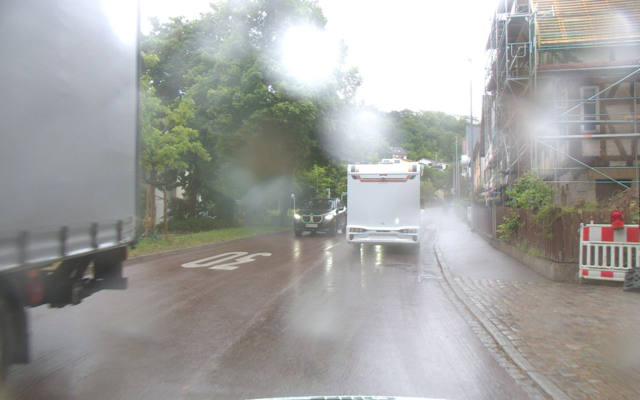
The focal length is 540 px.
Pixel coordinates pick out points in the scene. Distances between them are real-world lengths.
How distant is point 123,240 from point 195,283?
4557 millimetres

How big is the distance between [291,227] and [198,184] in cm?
845

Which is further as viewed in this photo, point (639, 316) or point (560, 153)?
point (560, 153)

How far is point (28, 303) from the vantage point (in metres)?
3.90

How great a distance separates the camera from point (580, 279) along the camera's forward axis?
32.2 feet

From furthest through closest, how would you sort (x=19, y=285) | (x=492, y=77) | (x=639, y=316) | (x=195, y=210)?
1. (x=195, y=210)
2. (x=492, y=77)
3. (x=639, y=316)
4. (x=19, y=285)

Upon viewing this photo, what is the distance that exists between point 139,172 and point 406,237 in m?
10.8

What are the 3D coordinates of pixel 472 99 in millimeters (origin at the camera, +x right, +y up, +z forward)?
(7195, 4531, 26329)

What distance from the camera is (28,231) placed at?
3859 mm

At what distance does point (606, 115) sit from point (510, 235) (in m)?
6.31

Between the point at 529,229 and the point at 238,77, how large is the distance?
15620 millimetres

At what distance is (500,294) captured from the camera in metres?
8.98

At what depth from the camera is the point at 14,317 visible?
393 centimetres

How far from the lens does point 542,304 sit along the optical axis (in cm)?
813

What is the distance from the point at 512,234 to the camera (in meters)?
14.4

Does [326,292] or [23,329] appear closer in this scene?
[23,329]

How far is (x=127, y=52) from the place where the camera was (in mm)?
5532

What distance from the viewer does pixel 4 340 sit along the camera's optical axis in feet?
13.1

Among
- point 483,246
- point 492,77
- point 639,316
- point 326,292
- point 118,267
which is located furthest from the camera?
point 492,77

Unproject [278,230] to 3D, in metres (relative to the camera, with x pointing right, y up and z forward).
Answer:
(-2.19, -1.49, 25.35)

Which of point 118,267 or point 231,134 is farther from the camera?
point 231,134

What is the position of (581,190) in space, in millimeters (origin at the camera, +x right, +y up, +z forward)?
(8364, 183, 17592)

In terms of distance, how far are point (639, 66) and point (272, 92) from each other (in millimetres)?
14464
